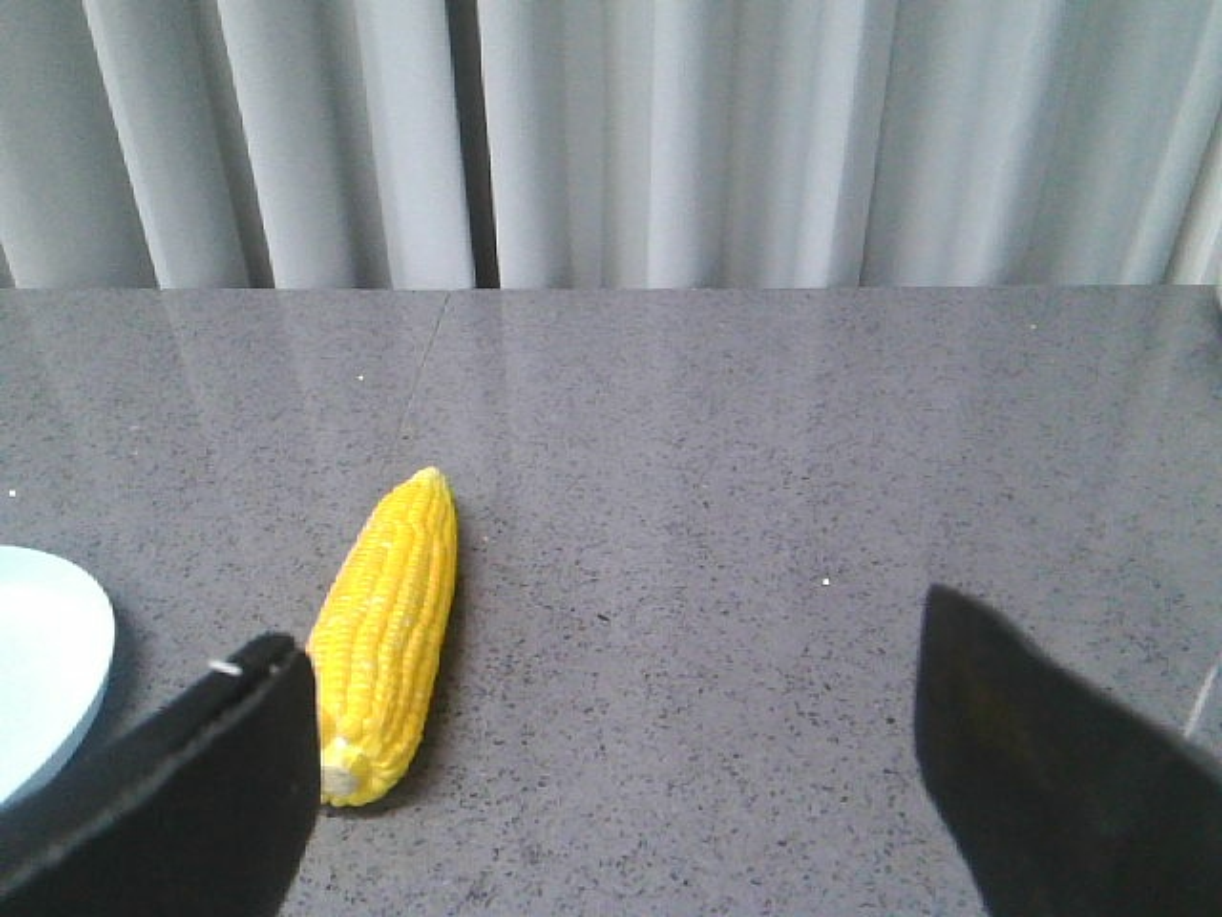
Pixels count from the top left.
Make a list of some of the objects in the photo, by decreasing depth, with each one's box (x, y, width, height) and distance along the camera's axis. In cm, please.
white plate: [0, 546, 115, 260]; 40.4 cm
yellow corn cob: [307, 468, 149, 338]; 34.2 cm

